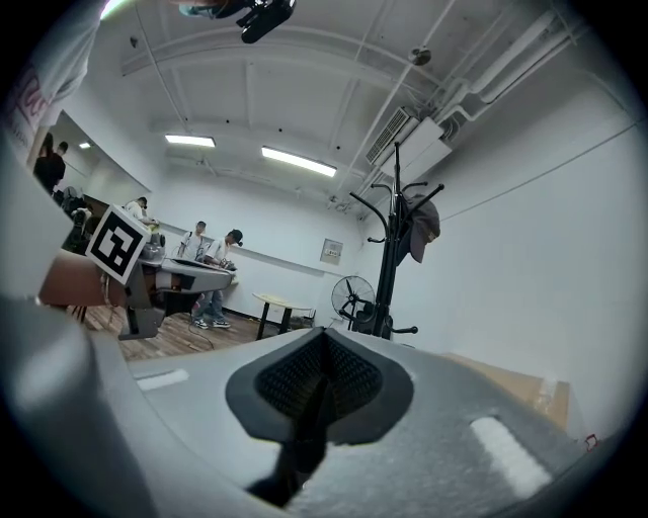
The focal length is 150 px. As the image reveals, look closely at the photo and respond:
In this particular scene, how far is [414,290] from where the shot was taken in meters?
1.670

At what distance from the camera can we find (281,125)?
6.688 feet

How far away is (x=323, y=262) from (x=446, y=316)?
251.6 centimetres

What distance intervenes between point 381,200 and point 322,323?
2.903 metres

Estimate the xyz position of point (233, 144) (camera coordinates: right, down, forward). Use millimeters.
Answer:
(-1755, -2092, 2327)

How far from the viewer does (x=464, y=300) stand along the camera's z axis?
1040 mm

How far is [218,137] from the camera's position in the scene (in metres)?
2.100

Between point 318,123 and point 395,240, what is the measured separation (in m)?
2.401

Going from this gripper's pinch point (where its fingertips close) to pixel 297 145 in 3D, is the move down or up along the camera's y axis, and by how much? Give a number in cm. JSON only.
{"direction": "up", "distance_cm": 193.4}

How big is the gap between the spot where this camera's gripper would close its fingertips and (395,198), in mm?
603

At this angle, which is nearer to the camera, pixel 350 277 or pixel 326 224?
pixel 350 277

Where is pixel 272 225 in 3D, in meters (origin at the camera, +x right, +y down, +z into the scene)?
(-1.122, -0.596, 3.211)

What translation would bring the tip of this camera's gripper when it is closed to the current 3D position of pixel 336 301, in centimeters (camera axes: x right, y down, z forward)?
(22.6, 83.3, 253.6)

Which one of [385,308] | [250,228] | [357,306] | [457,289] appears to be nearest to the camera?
[385,308]

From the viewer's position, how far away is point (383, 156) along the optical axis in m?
1.730

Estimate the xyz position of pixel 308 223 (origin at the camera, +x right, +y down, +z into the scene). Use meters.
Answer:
(-0.361, -0.661, 3.388)

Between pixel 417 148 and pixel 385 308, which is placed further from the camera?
pixel 417 148

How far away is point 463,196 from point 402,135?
95.1 cm

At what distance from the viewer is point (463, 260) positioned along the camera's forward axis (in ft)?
3.795

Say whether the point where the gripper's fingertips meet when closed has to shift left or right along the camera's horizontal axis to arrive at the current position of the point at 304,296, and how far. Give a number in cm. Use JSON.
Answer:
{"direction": "left", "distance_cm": 42.7}

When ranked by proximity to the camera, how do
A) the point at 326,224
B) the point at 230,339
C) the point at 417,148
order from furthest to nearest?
1. the point at 326,224
2. the point at 230,339
3. the point at 417,148

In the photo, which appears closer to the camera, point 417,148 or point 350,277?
point 417,148

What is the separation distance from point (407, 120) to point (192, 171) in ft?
15.076

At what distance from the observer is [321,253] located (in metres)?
3.376

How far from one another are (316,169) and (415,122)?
147.8 cm

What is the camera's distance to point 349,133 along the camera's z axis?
1.975 metres

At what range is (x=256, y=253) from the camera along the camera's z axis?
311.3 cm
